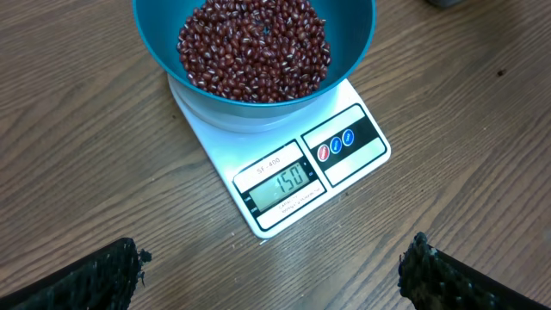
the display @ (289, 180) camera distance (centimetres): 24.7
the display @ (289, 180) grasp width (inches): 0.8
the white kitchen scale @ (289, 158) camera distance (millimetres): 250
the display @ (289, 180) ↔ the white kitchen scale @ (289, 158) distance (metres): 0.019
